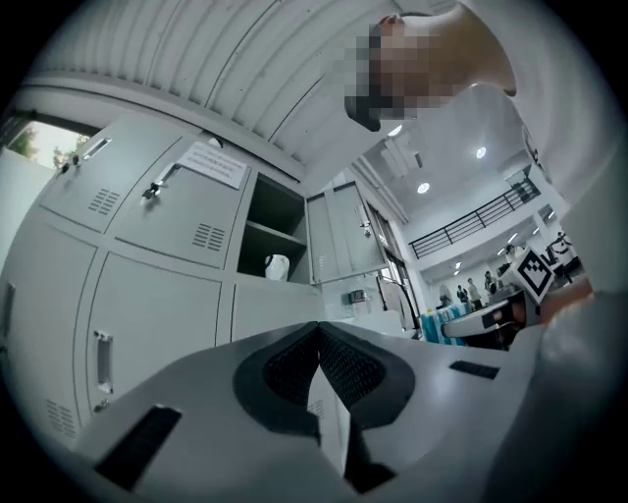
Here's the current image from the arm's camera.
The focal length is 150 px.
<question>Tell me how far it is between the point at (414, 210) and the cup located at (277, 266).</question>
<answer>268.8 inches</answer>
<question>I'd like the distance from the camera to the point at (414, 210).</question>
<answer>214.9 inches</answer>
<question>What's the depth of the cup located at (277, 266) in this frame?</question>
<answer>17.4 inches</answer>
<question>the depth at the point at (191, 251)?</question>
<answer>10.7 inches</answer>
